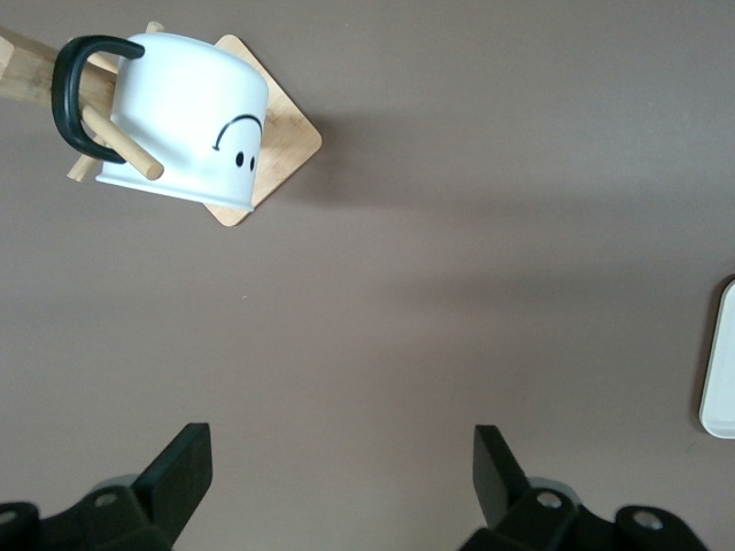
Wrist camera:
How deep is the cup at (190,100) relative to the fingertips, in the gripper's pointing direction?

Something like 10.5 cm.

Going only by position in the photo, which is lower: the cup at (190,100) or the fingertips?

In the photo, the fingertips appear lower than the cup at (190,100).

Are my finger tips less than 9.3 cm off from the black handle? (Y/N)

N

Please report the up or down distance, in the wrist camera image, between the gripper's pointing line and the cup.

Roughly 15.8 cm up.

